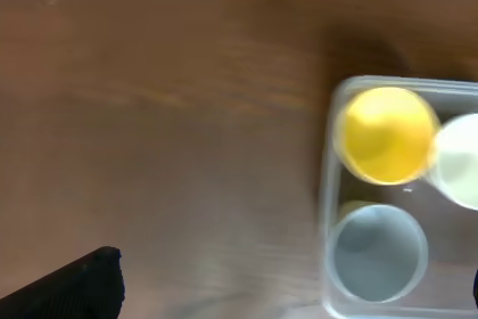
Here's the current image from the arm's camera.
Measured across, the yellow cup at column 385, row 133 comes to 81 millimeters.
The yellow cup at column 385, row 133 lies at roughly 298 millimeters from the camera.
